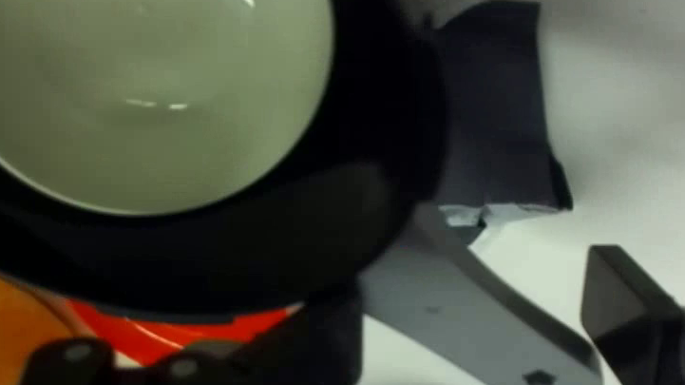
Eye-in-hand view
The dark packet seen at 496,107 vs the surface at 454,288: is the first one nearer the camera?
No.
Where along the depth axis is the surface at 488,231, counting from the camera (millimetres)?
202 mm.
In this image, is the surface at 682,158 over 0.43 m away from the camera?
No.
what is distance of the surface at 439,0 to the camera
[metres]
0.172 m.
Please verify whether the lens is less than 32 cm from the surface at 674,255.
Yes.
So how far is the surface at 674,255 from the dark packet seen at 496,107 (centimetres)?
6.5 cm.
